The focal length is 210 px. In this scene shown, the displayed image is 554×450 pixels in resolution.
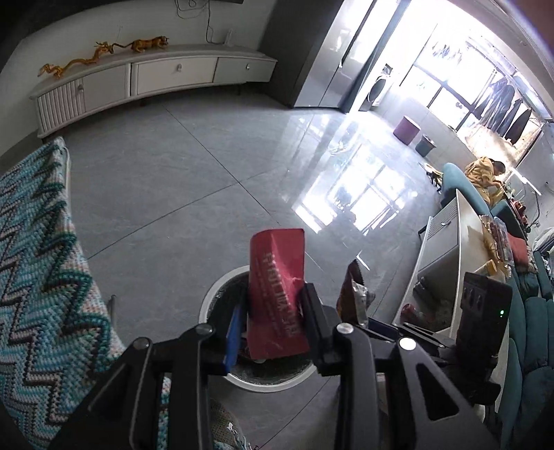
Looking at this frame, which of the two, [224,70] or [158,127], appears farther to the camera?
[224,70]

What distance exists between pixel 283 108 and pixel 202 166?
42.63 inches

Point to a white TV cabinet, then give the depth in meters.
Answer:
[156, 76], 0.874 meters

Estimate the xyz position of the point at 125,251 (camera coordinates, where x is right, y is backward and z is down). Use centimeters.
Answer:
(-48.8, -57.5, 5.9)

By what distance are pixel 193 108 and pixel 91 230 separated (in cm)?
103.0

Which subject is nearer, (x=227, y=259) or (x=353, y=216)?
(x=227, y=259)

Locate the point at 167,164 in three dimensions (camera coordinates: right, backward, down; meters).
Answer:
(-0.477, -0.833, -0.305)

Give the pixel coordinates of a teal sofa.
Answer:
[530, 346]

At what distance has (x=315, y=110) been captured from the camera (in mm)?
1805

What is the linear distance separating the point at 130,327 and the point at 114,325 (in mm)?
56

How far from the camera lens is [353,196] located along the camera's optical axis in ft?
3.772

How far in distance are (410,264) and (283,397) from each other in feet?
3.112

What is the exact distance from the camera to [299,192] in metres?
1.000

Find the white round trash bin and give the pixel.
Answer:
(215, 298)

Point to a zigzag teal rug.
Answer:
(42, 277)

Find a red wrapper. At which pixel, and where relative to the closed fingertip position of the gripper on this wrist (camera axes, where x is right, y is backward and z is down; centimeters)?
(277,294), offset (0.2, 2.3, -0.3)

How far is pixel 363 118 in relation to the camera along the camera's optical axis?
2335 millimetres

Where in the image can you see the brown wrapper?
(353, 298)

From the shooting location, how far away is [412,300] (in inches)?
25.65

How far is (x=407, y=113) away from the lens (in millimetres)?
2616

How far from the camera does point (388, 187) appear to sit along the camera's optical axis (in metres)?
1.405

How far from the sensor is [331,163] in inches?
50.14

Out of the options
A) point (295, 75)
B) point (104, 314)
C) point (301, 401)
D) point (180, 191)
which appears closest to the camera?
point (104, 314)
